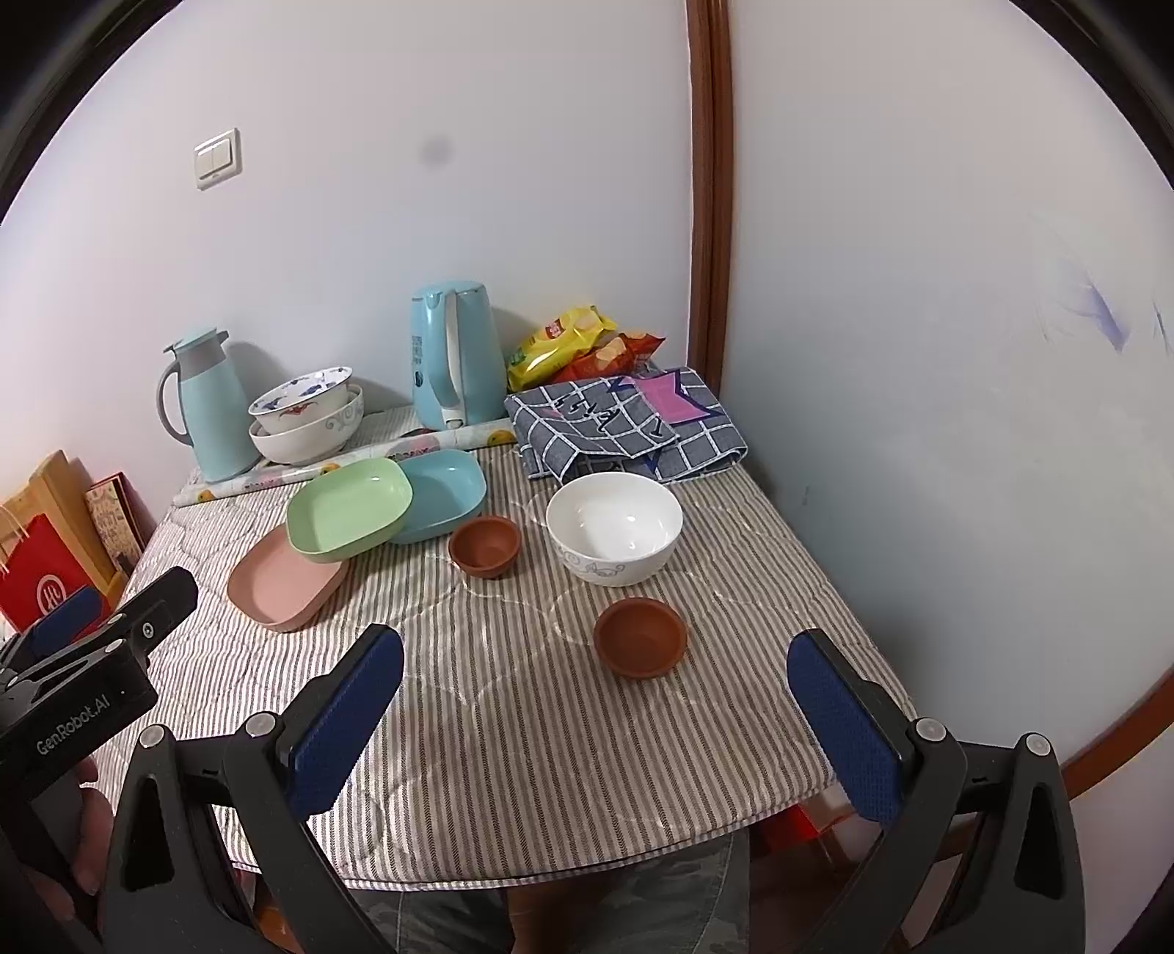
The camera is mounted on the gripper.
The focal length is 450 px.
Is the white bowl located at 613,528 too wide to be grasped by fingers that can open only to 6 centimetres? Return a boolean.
true
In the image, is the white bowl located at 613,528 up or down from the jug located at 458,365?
down
